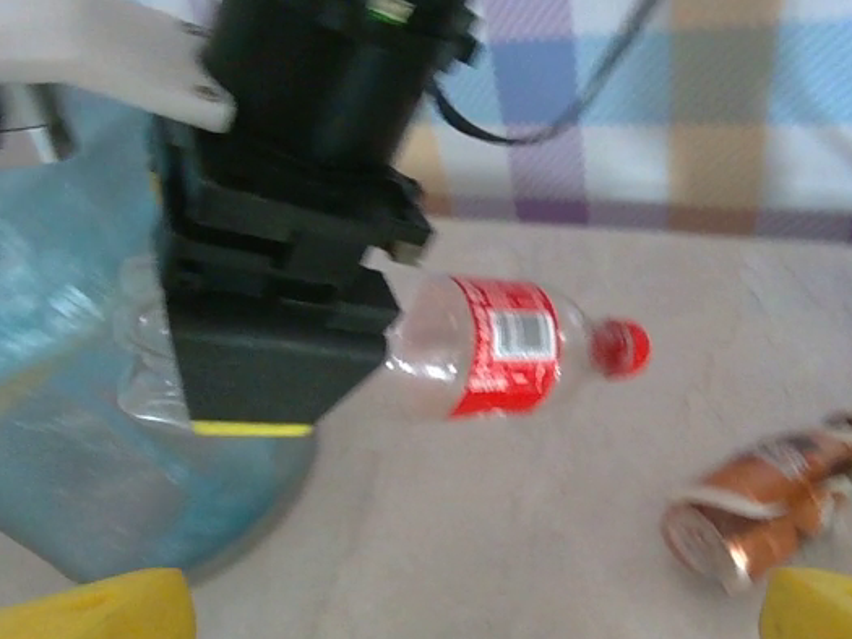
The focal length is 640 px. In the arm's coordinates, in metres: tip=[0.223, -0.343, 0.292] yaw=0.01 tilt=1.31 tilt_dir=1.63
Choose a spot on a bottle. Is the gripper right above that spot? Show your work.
Bottle: at (489, 344)
Where the gripper would land: below the image
Offset right in the image ≈ -0.008 m
Offset up in the image ≈ 0.149 m
Image right, in the arm's axes = (cos(yaw), sin(yaw)) = (cos(0.01), sin(0.01)) = (1.000, 0.010)
Image up, in the arm's axes = (-sin(yaw), cos(yaw)) = (-0.010, 1.000)
Move = offset right · image right + offset up · image up = -0.008 · (1.000, 0.010) + 0.149 · (-0.010, 1.000) = (-0.009, 0.149) m
Target = tip + move = (0.223, -0.343) + (-0.009, 0.149) = (0.214, -0.194) m
Length of the move = √((-0.009)² + 0.149²) = 0.149 m
Lined up (within 0.02 m)? 0.149 ≥ 0.02, so no
